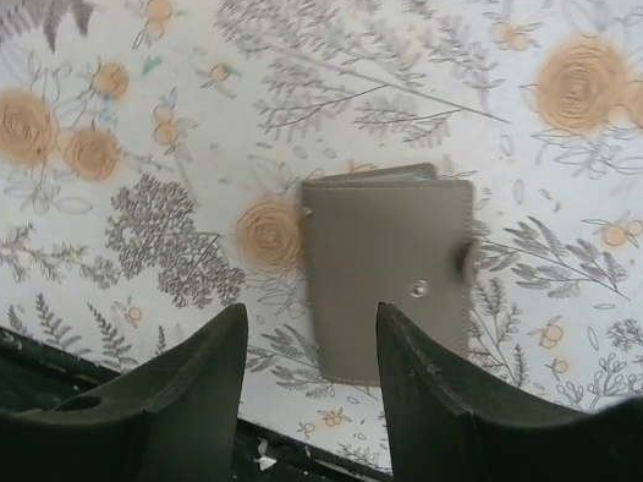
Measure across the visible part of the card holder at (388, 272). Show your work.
Actual size ≈ 8.5 cm
Edges: (307, 284), (473, 267)
Size in the image = √((473 - 307)² + (284 - 267)²) = 167 px
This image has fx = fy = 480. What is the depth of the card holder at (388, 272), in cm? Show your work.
Distance = focal length × actual size / size in the image = 480 × 8.5 / 167 = 24.4 cm
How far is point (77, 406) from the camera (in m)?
0.071
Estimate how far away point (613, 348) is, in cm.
26.1
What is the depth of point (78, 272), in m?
0.269
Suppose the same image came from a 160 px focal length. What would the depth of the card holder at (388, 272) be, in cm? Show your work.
Distance = focal length × actual size / size in the image = 160 × 8.5 / 167 = 8.1 cm
